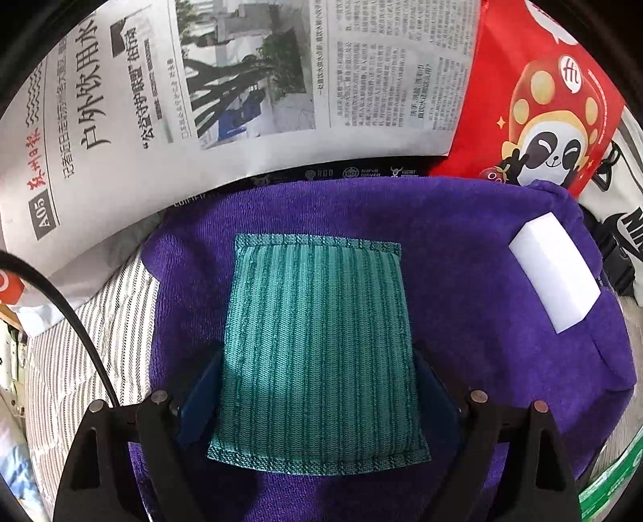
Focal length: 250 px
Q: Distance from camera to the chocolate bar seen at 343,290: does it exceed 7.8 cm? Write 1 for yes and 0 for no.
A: not in view
